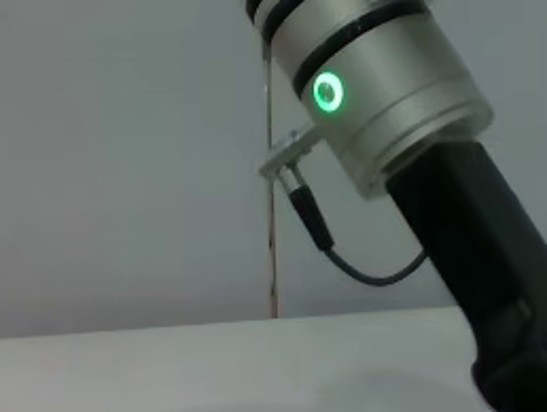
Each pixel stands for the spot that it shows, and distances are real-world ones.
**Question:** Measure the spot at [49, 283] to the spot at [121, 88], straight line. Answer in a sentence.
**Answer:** The real-world distance between the spot at [49, 283] and the spot at [121, 88] is approximately 12.7 cm.

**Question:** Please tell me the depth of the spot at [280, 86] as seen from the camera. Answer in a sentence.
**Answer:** From the viewpoint of this photo, the spot at [280, 86] is 77.1 cm away.

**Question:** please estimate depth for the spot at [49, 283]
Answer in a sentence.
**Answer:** From the viewpoint of this photo, the spot at [49, 283] is 79.0 cm away.

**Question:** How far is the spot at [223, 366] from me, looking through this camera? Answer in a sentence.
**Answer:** The spot at [223, 366] appears at a camera distance of 70.9 cm.

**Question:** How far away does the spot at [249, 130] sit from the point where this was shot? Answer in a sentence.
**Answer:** The spot at [249, 130] has a depth from the camera of 77.7 cm.

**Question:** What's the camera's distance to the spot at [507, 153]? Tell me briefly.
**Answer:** The camera depth at the spot at [507, 153] is 79.7 cm.

